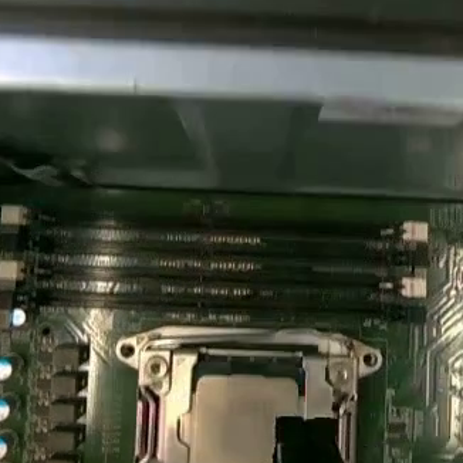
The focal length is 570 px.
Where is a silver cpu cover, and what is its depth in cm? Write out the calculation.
Position in the image: (218, 384)
Endpoints: (138, 415), (354, 415)
Span in pixels = 354 − 138 = 216 px
True span ≈ 8.1 cm
Depth = focal length × true span ÷ span in pixels = 570 × 8.1 ÷ 216 = 21.4 cm
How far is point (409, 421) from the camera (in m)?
0.218
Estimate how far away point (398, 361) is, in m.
0.220
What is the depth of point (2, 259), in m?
0.215
